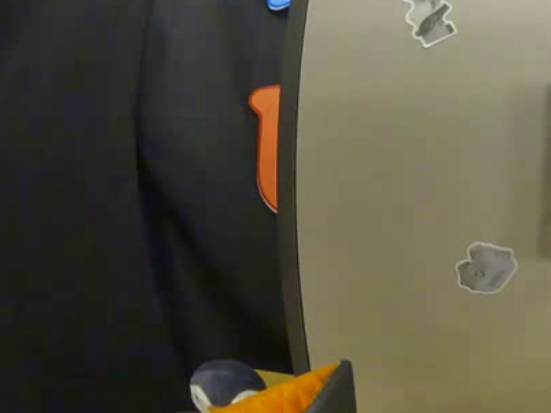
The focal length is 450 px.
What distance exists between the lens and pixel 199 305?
103.8 centimetres

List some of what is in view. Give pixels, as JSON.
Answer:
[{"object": "shoe cabinet", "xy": [550, 129]}]

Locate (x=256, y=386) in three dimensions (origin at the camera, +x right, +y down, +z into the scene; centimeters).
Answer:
(-5.1, 27.9, 57.9)

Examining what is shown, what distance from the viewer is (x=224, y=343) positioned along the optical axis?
3.477 feet

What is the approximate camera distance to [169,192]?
0.948 metres

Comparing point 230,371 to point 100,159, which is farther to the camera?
point 100,159

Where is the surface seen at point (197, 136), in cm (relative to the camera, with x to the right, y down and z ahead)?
(-17.4, -15.8, 92.0)

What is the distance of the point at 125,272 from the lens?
0.904 meters

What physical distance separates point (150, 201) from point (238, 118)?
283 mm

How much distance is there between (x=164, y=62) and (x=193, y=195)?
1.050ft

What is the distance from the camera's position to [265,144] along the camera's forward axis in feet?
3.002

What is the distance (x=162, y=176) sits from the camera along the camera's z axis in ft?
3.074

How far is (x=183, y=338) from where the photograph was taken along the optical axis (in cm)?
106.5

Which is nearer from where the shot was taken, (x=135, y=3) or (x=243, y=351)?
(x=135, y=3)

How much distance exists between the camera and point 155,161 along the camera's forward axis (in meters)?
0.927

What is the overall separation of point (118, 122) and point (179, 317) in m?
0.522

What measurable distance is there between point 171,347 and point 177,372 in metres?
0.079

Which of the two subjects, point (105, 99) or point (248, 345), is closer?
point (105, 99)
